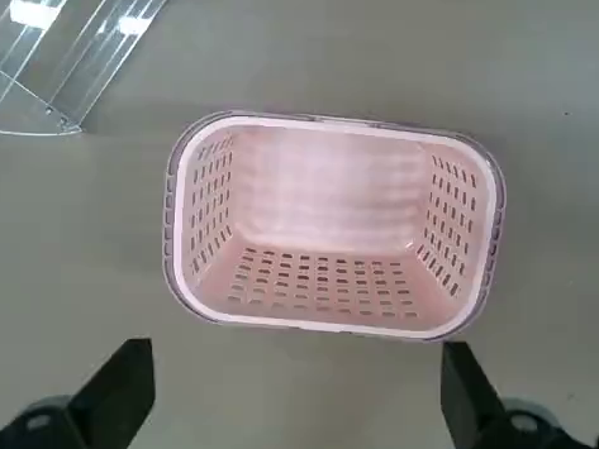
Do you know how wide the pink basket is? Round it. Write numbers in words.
Twenty centimetres.

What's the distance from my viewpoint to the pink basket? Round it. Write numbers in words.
Sixty-one centimetres.

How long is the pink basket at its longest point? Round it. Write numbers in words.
Thirty centimetres.

